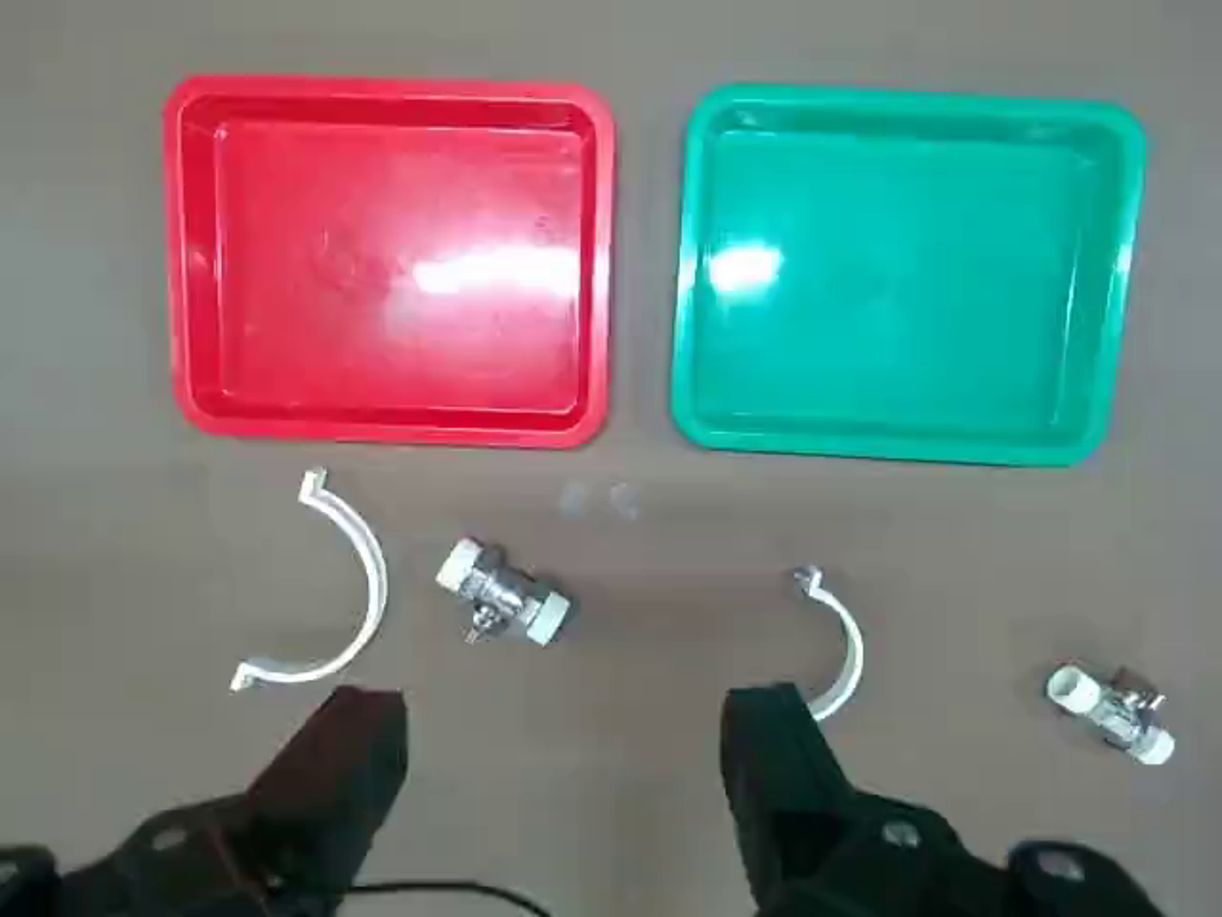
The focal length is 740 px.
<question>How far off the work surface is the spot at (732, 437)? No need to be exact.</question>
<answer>~2cm.</answer>
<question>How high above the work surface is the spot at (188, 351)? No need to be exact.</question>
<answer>~2cm.</answer>
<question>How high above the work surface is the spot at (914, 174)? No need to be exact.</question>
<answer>~0cm.</answer>
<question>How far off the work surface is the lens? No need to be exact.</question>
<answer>~59cm.</answer>
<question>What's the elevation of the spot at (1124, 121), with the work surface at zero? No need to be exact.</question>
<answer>~2cm.</answer>
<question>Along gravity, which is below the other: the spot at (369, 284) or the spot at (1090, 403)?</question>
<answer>The spot at (369, 284).</answer>
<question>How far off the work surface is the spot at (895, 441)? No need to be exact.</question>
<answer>~2cm.</answer>
